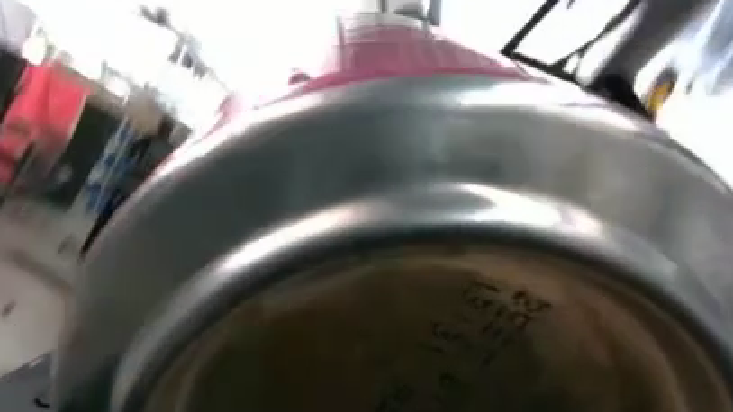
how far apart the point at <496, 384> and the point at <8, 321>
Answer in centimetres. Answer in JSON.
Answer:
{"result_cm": 417.7}
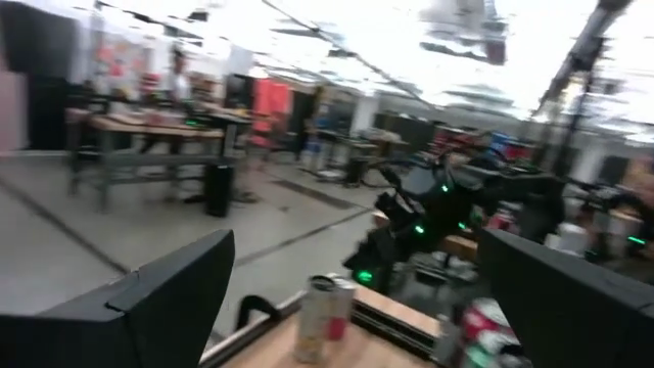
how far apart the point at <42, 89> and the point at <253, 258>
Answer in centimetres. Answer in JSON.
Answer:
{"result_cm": 322.4}
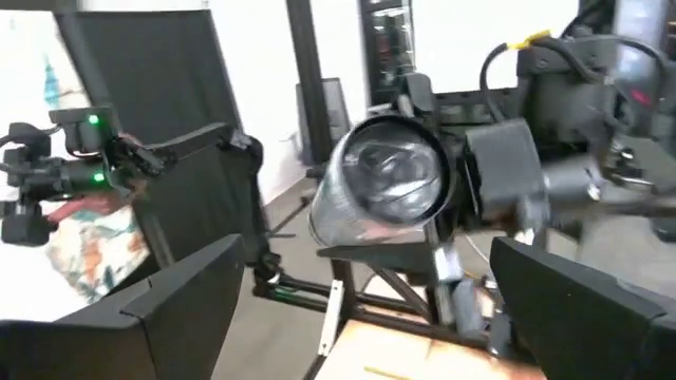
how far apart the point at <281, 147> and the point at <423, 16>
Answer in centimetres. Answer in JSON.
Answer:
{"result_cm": 169.0}
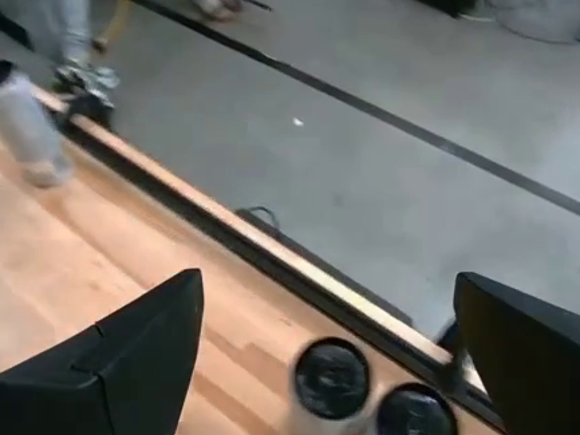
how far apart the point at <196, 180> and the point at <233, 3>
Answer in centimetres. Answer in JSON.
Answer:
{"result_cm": 127.2}
